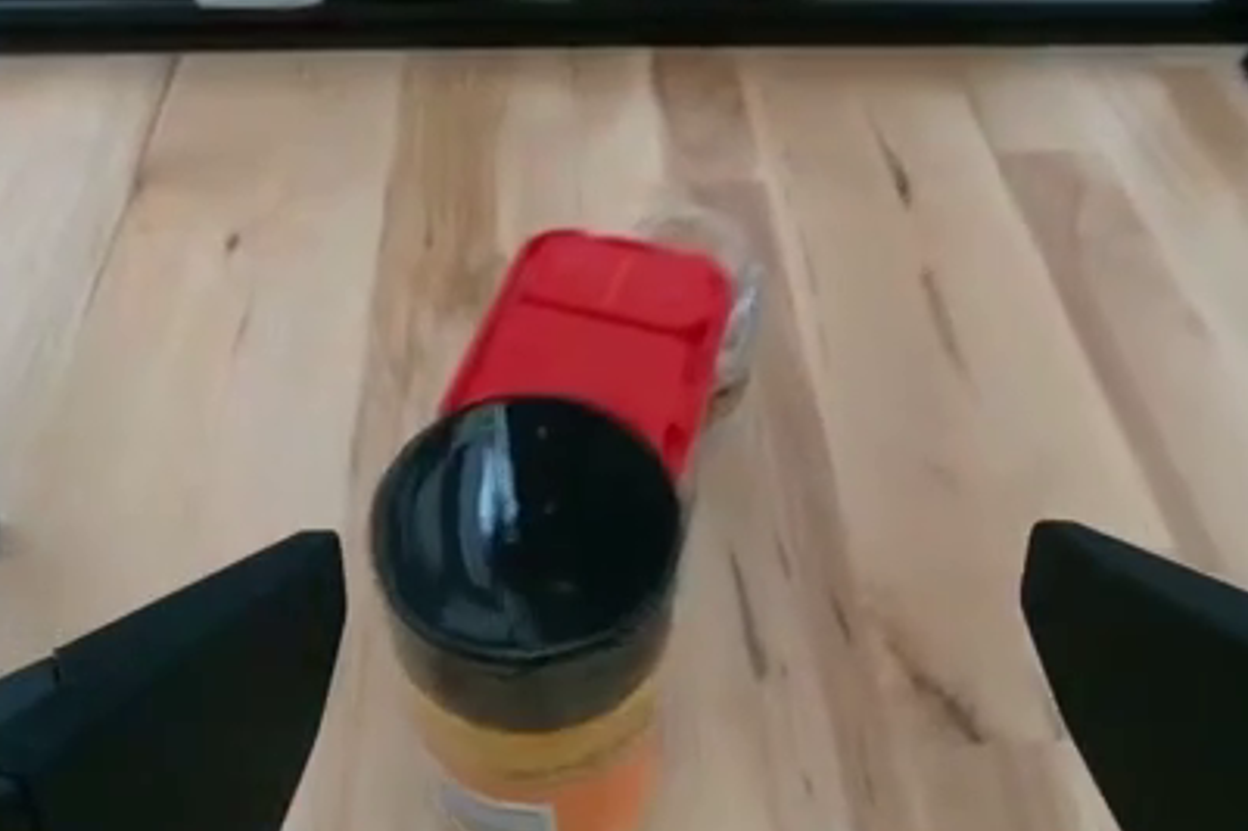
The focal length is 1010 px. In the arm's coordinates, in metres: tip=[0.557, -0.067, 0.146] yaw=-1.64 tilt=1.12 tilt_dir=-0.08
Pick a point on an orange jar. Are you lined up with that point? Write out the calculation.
Orange jar: at (533, 642)
Going straight down, the gripper lands: below the picture
Gap right in the picture ≈ -0.019 m
Gap up in the picture ≈ 0.005 m
Picture right, in the arm's axes = (cos(yaw), sin(yaw)) = (cos(-1.64), sin(-1.64)) = (-0.069, -0.998)
Picture up, in the arm's axes = (-sin(yaw), cos(yaw)) = (0.998, -0.069)
Move = gap right · picture right + gap up · picture up = -0.019 · (-0.069, -0.998) + 0.005 · (0.998, -0.069) = (0.006, 0.019) m
Goal = tip + move = (0.557, -0.067) + (0.006, 0.019) = (0.563, -0.048) m
Distance to move = √(0.006² + 0.019²) = 0.01992 m
Lined up (within 0.02 m)? 0.01992 < 0.02, so yes
